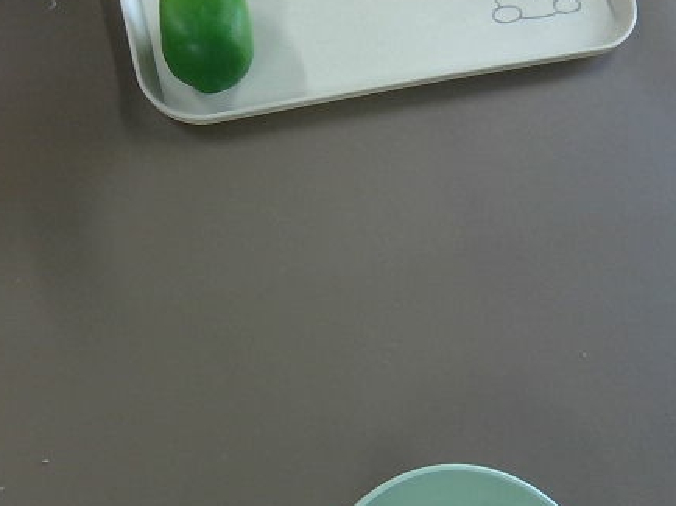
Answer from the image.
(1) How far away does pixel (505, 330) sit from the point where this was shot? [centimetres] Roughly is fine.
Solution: 39
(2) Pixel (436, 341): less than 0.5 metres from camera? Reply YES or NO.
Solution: YES
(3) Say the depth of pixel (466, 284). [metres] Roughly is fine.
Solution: 0.40
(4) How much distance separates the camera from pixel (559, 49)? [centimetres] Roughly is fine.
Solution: 46
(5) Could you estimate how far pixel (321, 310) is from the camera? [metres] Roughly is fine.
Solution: 0.38
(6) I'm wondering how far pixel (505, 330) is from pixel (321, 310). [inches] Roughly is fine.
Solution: 4
